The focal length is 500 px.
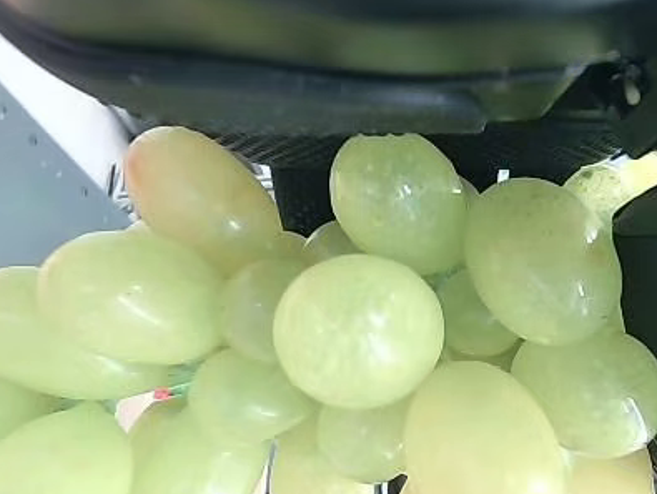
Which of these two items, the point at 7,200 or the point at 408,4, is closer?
the point at 408,4

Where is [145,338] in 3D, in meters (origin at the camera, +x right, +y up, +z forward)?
(-0.029, -0.015, 0.087)

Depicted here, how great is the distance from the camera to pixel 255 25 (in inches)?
2.22

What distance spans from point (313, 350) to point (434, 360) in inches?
0.76

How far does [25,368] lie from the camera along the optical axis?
0.289 feet

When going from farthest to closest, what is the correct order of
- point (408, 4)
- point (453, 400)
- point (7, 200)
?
point (7, 200), point (453, 400), point (408, 4)

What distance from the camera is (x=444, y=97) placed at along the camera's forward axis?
2.31 inches

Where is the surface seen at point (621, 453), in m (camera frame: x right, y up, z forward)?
(0.046, -0.032, 0.069)

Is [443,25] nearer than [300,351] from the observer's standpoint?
Yes

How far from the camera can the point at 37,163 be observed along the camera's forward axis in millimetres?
625

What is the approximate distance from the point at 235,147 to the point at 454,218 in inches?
1.51

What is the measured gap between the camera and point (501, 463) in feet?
0.208

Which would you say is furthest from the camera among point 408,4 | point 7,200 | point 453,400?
point 7,200

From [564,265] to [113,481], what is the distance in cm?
8.0

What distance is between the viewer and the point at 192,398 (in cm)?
9.2

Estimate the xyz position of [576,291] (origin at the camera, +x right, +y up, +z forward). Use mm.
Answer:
(37, -6, 71)

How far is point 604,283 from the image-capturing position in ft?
0.233

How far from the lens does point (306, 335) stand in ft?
0.238

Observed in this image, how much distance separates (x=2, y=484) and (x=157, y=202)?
5.0cm

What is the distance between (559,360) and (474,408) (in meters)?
0.017

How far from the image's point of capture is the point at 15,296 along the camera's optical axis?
0.092m

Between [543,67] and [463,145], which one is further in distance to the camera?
[463,145]

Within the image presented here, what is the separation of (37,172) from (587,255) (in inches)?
25.71
